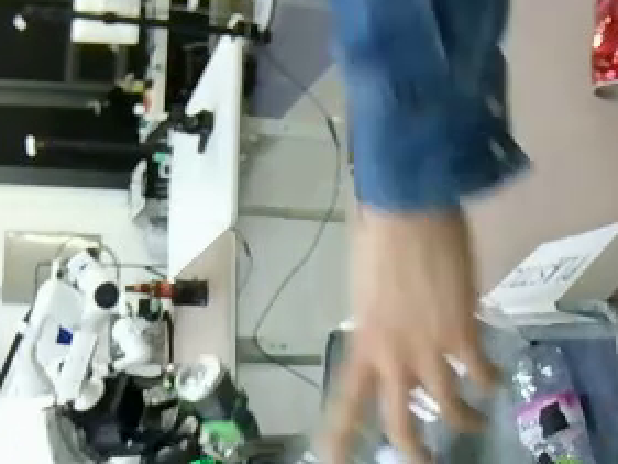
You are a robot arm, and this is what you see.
Quick sanity check: point (x=62, y=95) more than 3 m out from the camera? Answer yes or no.
Answer:
Yes
Quick sanity check: point (x=280, y=190) more than 4 m out from the camera? Answer yes or no.
Answer:
No
Quick sanity check: point (x=487, y=234) more than 2 m out from the camera? Answer yes or no.
Answer:
No
Quick sanity check: point (x=302, y=203) more than 3 m out from the camera? Answer yes or no.
Answer:
No
Quick sanity check: point (x=544, y=163) more than 1.4 m out from the camera? Answer yes or no.
Answer:
No
Quick sanity check: point (x=256, y=152) more than 4 m out from the camera? Answer yes or no.
Answer:
No
Are the camera and point (x=495, y=229) separated by more than 1.6 m? Answer yes or no.
Answer:
No
